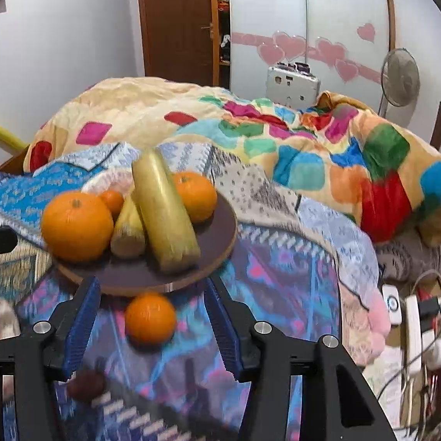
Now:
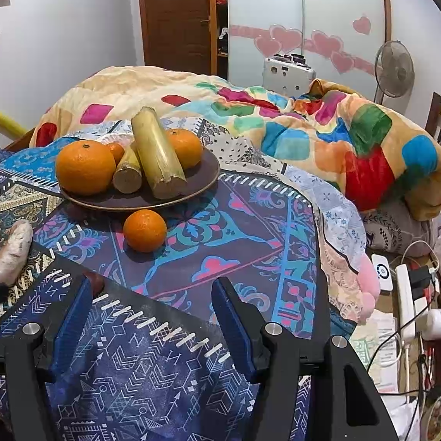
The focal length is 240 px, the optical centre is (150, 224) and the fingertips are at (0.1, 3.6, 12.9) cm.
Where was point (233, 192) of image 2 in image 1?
[251, 254]
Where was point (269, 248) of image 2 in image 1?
[292, 330]
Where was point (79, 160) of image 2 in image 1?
[68, 225]
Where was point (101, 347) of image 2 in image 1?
out of view
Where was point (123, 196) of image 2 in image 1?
[122, 263]
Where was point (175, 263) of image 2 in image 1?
[186, 357]
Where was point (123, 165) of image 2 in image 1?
[122, 228]
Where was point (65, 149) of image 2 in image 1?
[51, 204]
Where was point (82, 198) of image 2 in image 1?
[74, 266]
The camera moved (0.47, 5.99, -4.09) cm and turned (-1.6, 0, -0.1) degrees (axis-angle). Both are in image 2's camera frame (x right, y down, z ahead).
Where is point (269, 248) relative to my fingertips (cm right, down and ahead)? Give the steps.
In image 1: (292, 330)
Lens distortion: too large to triangulate
Estimated depth ~ 19.6 cm
Right of the camera ~ 10.8 cm
Down from the camera ~ 2.2 cm
From the fingertips = (right, down, depth) - fingertips = (10.8, 2.2, 19.6) - (0.1, 3.6, 12.9) = (10.7, -1.4, 6.7) cm
Is that point where the fingertips would close? no
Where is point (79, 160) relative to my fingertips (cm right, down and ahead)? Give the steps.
In image 1: (68, 225)
Lens distortion: too large to triangulate
Estimated depth ~ 22.6 cm
Right of the camera ~ -7.1 cm
Down from the camera ~ -6.4 cm
From the fingertips = (right, down, depth) - fingertips = (-7.1, -6.4, 22.6) - (0.1, 3.6, 12.9) = (-7.2, -10.0, 9.7) cm
Is that point where the fingertips would close? no
